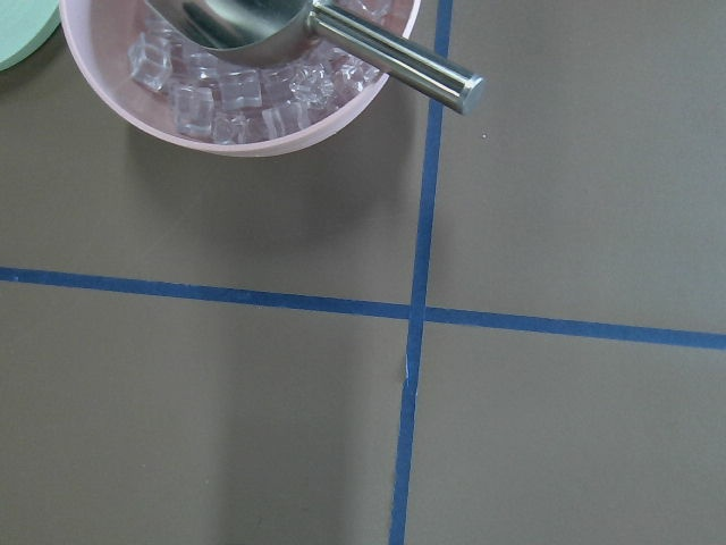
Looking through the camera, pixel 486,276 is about 356 mm away.
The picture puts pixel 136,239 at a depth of 374 mm.
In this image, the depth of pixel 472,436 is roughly 351 mm.
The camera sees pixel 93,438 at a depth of 368 mm.
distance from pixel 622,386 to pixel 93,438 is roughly 364 mm
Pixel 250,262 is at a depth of 368 mm.
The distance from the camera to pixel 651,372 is 346 mm.
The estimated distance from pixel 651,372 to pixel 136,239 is 364 mm.
